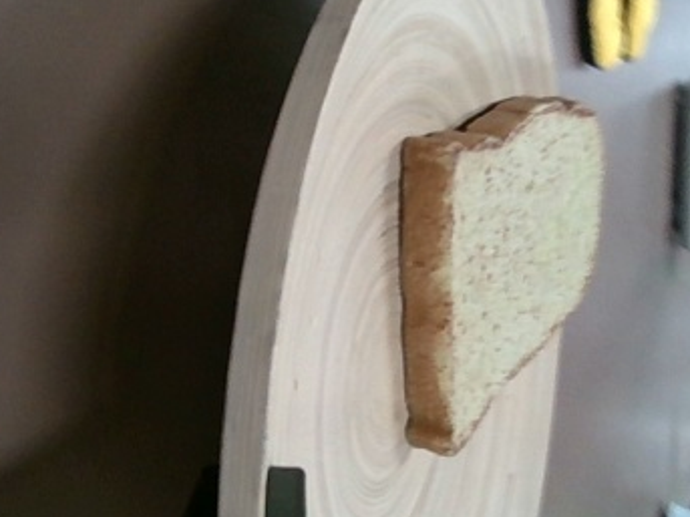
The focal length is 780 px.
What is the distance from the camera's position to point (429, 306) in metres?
0.26

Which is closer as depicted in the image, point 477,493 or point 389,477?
point 389,477

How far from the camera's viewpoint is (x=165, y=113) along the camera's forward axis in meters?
0.20

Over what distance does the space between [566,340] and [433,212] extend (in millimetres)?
384

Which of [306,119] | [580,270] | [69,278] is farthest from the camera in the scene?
[580,270]

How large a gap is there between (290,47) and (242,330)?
0.14 m

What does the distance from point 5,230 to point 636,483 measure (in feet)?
3.13

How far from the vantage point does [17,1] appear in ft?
0.52

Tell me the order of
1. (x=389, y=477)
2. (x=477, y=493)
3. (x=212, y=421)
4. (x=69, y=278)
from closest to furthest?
(x=69, y=278), (x=212, y=421), (x=389, y=477), (x=477, y=493)

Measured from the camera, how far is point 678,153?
1.14 metres

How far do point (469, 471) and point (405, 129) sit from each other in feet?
0.51

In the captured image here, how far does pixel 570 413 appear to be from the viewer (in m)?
0.63

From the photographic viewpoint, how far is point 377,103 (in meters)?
0.22

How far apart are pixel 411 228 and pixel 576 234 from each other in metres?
0.12

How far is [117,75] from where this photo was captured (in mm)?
185

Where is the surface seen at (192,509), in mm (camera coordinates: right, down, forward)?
(-28, 46, 141)

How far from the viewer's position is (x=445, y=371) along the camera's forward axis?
263 mm

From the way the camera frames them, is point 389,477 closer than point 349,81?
No

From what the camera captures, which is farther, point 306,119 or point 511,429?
point 511,429

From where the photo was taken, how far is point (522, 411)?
36.4cm

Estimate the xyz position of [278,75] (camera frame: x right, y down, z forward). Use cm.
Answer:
(-2.1, -5.8, 24.5)

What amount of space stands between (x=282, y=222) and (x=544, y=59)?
0.23 meters

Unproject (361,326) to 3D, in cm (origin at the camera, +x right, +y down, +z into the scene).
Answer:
(0.5, 2.1, 23.8)
